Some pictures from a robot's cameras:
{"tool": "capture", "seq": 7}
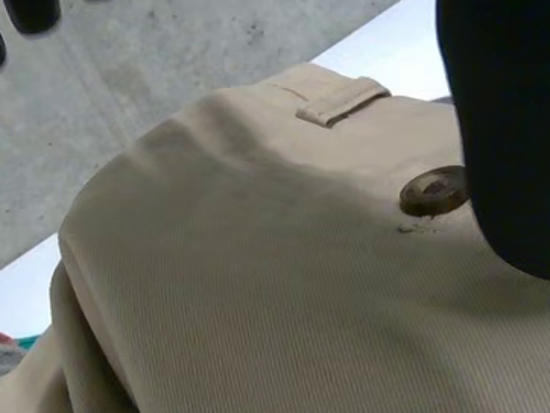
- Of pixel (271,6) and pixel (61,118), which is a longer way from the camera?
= pixel (271,6)
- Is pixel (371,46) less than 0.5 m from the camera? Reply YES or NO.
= NO
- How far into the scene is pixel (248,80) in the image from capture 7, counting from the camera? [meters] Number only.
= 0.75
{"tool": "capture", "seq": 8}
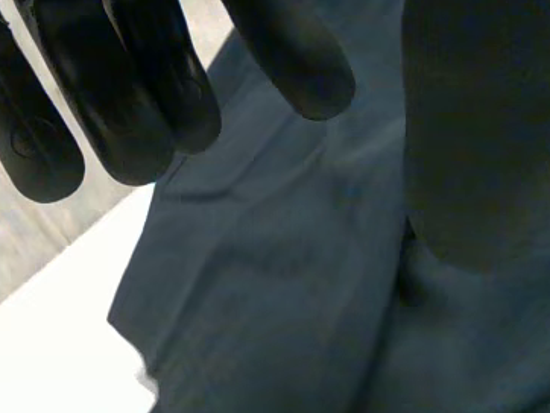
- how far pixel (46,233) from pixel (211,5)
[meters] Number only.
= 0.36
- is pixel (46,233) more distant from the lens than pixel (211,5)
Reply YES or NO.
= NO
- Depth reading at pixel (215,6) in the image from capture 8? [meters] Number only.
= 0.77
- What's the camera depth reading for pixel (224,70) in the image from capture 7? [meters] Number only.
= 0.73
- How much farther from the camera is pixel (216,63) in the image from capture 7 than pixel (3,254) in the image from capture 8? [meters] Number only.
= 0.10
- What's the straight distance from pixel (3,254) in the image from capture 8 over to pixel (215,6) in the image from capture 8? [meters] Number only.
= 0.41
